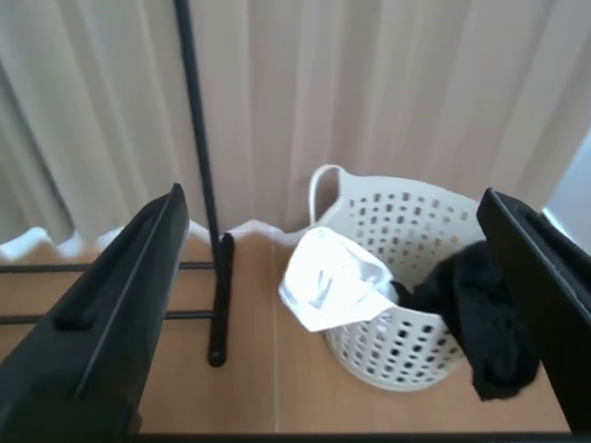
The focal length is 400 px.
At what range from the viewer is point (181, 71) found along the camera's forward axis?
0.900m

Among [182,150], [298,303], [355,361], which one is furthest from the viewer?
[182,150]

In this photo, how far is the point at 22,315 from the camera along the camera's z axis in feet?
3.280

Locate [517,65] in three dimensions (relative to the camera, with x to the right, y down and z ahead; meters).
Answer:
(0.531, -0.371, 0.927)

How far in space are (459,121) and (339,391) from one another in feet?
2.420

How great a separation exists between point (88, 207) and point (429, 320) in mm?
942

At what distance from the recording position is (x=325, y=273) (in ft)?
2.275

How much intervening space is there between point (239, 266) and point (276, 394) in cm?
39.7

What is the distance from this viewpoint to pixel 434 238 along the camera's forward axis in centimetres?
99.3

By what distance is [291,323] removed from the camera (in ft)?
3.346

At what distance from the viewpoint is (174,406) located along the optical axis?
854mm

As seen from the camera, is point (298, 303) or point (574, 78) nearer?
point (298, 303)

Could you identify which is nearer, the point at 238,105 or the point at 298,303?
the point at 298,303

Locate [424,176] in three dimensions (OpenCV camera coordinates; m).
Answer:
(0.376, -0.129, 1.146)

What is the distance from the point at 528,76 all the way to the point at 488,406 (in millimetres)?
782

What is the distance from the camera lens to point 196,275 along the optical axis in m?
1.128

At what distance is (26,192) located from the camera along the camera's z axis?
106.8cm

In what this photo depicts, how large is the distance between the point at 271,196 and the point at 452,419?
0.726 m

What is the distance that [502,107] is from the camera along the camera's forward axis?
1.002m

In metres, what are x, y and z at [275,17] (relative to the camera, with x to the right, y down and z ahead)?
(-0.041, -0.429, 0.838)

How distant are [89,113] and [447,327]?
91.9 cm

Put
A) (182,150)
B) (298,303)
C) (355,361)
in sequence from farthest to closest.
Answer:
(182,150) → (355,361) → (298,303)
